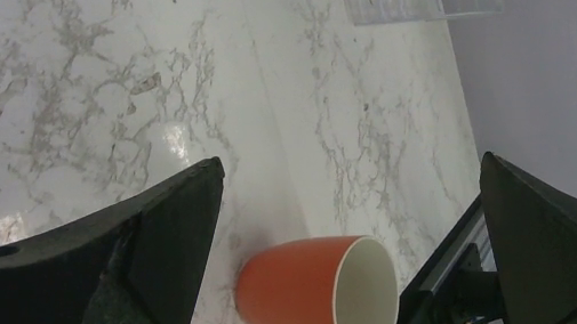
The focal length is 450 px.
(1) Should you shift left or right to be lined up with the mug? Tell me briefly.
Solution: My answer: left.
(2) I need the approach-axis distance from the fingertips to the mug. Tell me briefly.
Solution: That'd be 0.8 cm.
